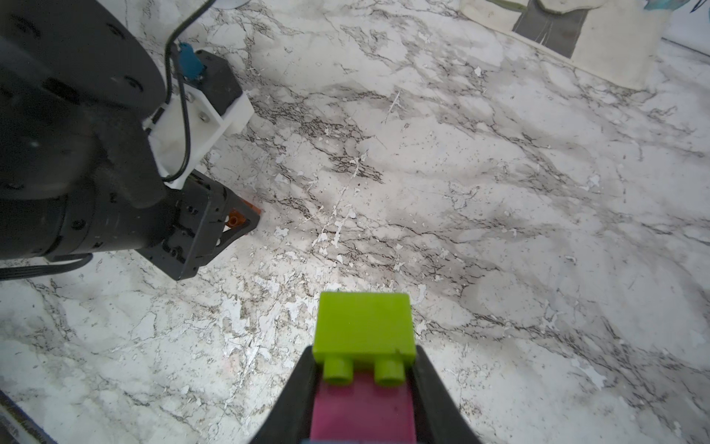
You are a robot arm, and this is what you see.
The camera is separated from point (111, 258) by 28.1 centimeters.
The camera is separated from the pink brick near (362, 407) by 7.5 centimeters.
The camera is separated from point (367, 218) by 27.9 centimeters.
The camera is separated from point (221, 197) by 18.6 centimeters.
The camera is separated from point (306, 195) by 28.8 centimeters.
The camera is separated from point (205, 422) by 24.2 centimeters.
